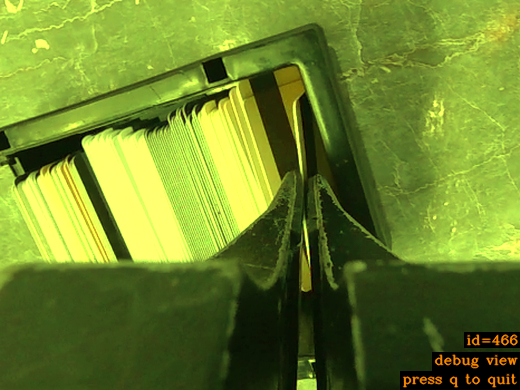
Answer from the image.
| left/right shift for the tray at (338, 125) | right by 0.4in |
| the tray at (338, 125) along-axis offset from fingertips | 0.4in |
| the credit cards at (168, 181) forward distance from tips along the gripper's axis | 0.9in |
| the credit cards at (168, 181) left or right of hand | left |
